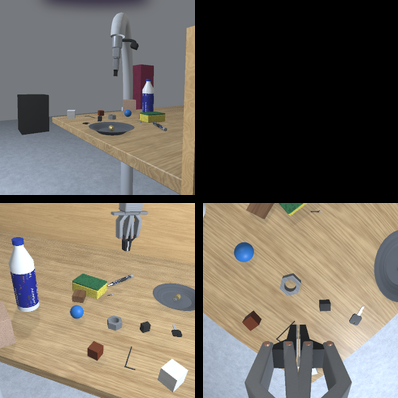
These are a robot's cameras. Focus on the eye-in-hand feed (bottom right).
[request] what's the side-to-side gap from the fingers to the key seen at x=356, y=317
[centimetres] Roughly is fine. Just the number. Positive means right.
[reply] 14
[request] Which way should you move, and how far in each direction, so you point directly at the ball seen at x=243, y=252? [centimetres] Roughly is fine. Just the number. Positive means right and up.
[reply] -10, 6
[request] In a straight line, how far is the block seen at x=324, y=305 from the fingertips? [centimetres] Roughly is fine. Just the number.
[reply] 21
